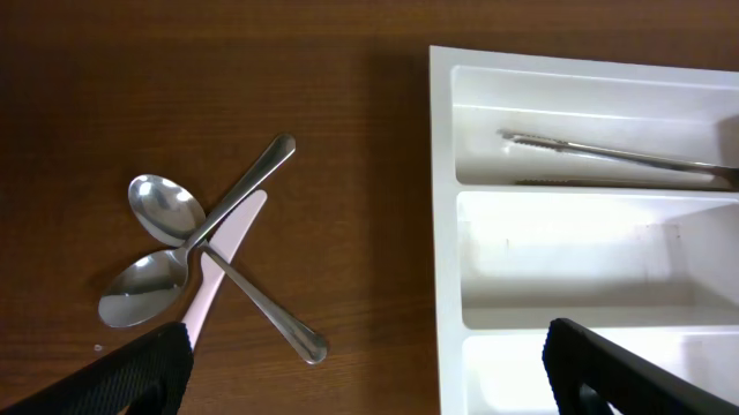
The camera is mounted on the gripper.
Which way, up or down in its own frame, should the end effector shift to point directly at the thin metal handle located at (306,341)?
Move down.

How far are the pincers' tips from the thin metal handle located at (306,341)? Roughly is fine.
Estimated at 21 cm.

